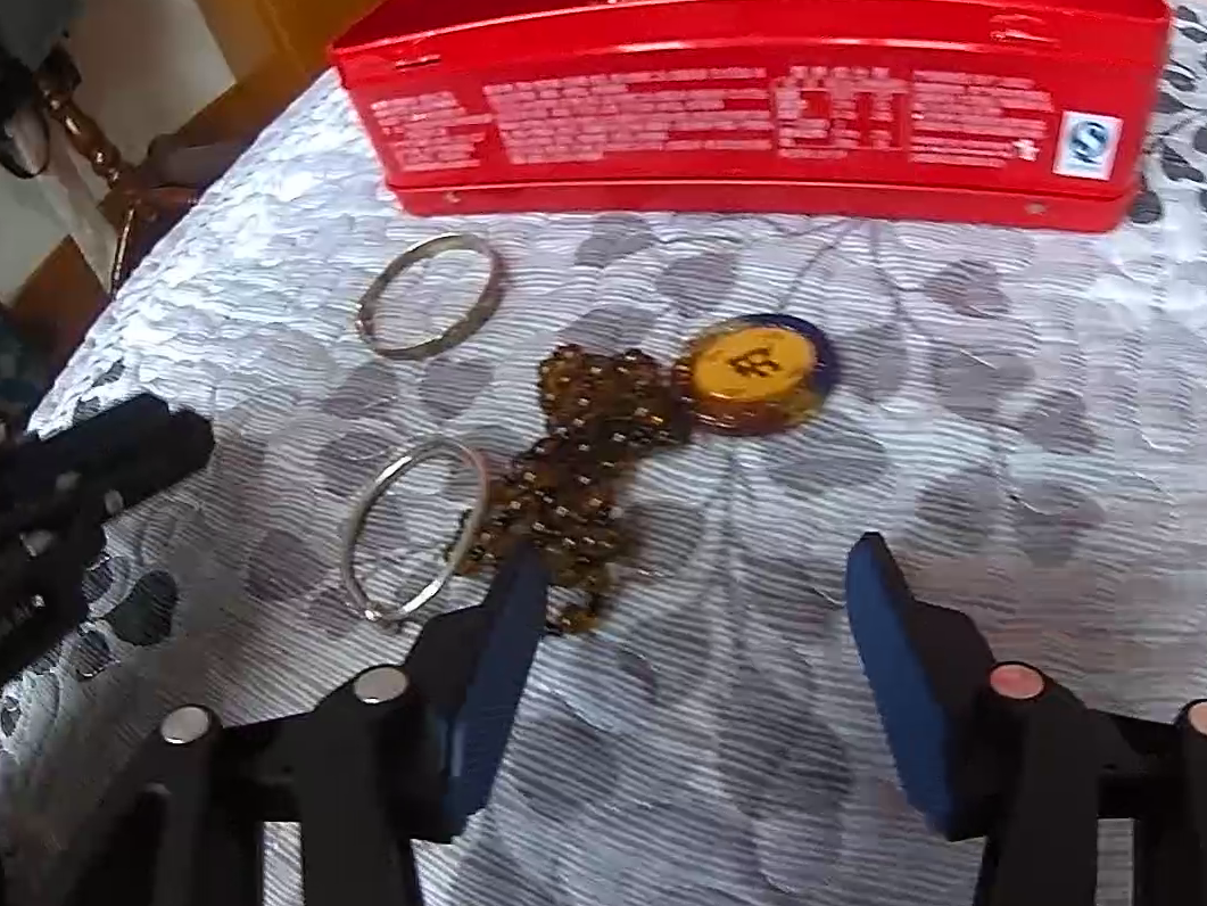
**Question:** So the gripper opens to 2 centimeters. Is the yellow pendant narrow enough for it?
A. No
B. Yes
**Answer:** A

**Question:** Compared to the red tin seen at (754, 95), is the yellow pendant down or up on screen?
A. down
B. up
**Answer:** A

